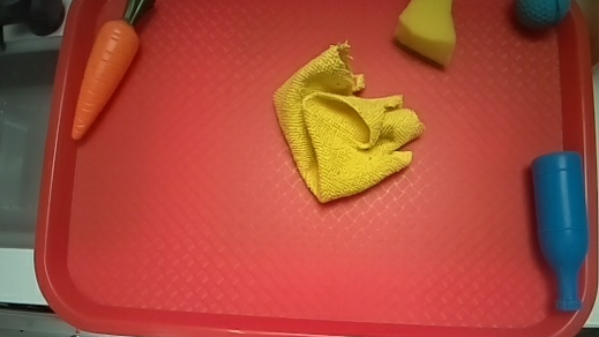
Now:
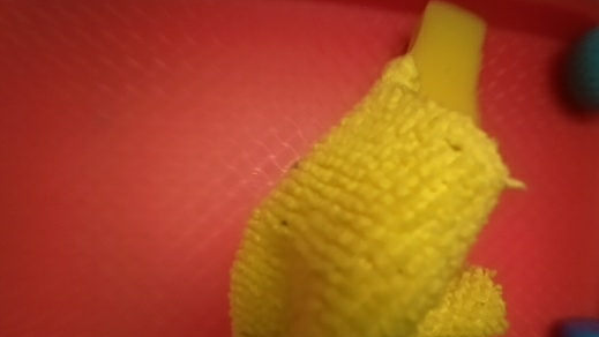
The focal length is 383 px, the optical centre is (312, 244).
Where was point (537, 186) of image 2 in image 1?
[505, 79]
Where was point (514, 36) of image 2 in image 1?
out of view
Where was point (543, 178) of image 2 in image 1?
[508, 74]
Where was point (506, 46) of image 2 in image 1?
[475, 0]
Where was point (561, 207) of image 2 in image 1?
[524, 91]
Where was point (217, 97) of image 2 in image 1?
[306, 36]
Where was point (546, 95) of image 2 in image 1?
[506, 25]
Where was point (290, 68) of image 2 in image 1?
[345, 20]
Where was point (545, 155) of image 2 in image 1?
[508, 60]
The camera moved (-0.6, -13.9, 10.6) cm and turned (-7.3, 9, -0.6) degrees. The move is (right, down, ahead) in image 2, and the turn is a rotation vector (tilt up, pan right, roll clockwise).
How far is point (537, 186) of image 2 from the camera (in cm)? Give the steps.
Same point in image 1: (505, 79)
Lens distortion: too large to triangulate
Depth: about 19.1 cm
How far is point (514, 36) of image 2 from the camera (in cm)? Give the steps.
Same point in image 1: out of view, so can't triangulate
Depth: about 18.3 cm
